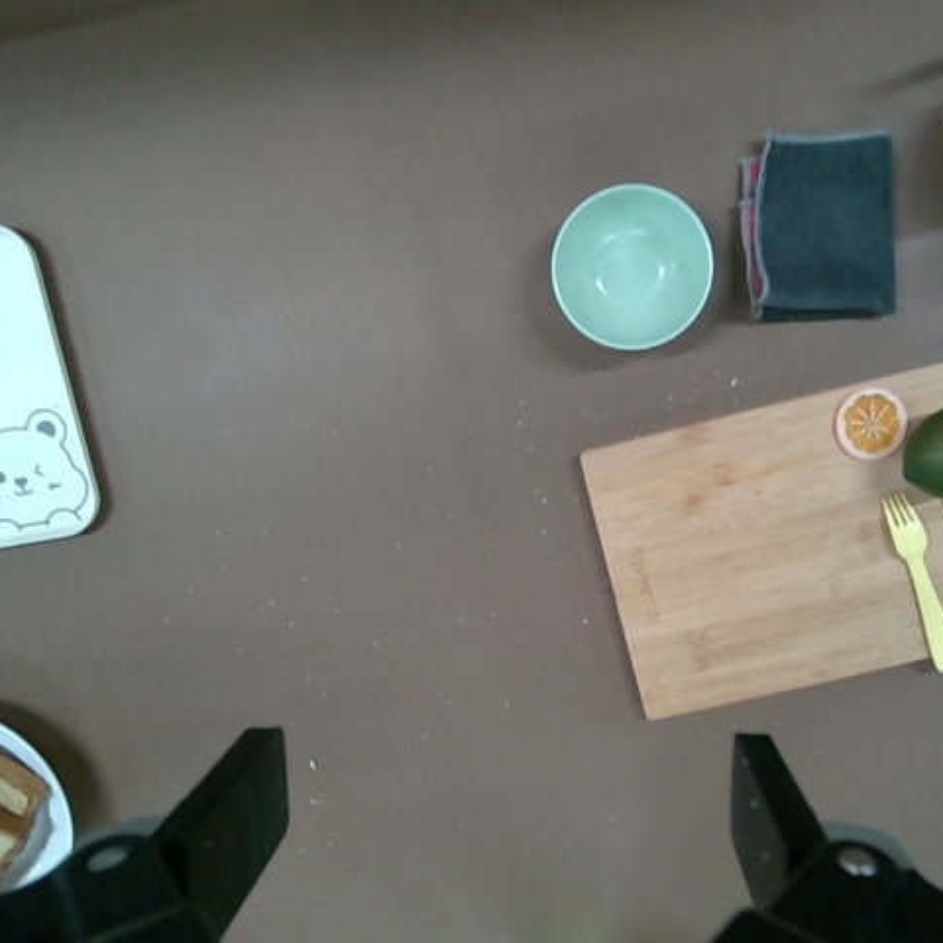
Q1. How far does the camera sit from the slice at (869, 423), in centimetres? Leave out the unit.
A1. 60.4

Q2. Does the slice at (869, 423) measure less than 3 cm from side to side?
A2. nope

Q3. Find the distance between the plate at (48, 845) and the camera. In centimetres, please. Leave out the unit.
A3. 68.5

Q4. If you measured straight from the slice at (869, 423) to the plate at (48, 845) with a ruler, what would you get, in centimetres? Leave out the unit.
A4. 81.1

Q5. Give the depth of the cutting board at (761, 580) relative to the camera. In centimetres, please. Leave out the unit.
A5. 63.0

